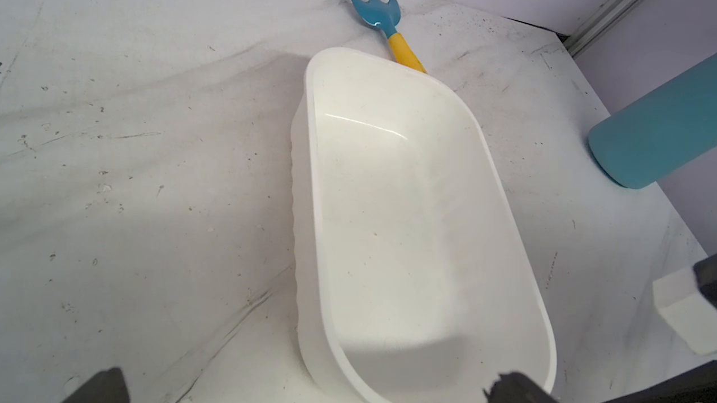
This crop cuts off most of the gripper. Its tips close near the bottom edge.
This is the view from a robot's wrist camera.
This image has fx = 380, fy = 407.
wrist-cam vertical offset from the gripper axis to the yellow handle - Up by 1.7 centimetres.
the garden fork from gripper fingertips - 42.8 centimetres.
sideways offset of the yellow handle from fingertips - Right by 9.8 centimetres.
